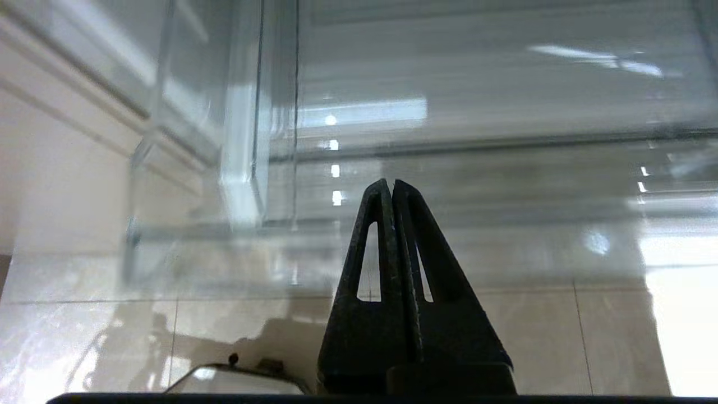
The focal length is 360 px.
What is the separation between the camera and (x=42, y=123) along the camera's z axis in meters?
0.37
